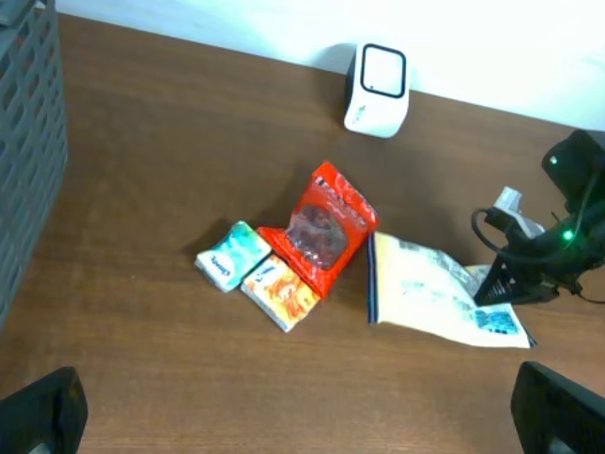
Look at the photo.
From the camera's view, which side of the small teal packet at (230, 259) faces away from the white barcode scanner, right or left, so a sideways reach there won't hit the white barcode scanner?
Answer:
Left
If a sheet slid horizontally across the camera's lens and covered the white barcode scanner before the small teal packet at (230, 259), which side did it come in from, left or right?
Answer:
Right
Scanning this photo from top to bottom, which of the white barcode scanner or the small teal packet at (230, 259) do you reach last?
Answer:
The small teal packet
